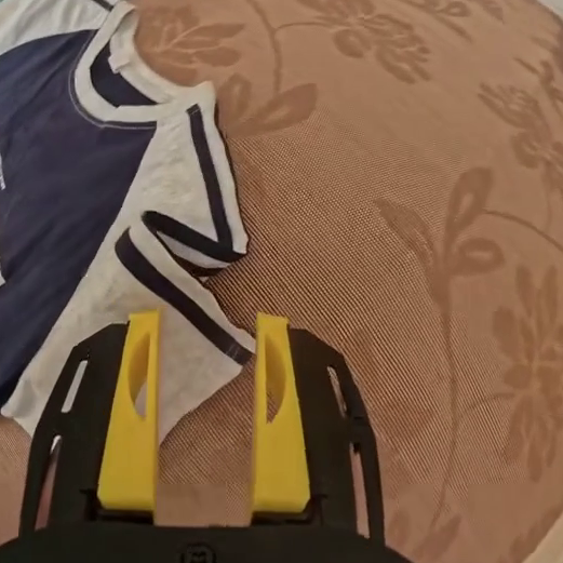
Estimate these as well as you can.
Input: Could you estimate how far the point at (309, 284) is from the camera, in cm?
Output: 21.1 cm
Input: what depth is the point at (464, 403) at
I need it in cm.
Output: 20.8 cm
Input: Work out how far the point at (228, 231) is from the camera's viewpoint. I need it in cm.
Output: 20.2 cm
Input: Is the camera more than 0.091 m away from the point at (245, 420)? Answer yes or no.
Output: Yes
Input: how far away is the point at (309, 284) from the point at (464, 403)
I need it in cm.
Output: 15.2 cm
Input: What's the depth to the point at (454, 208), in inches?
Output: 9.5 in
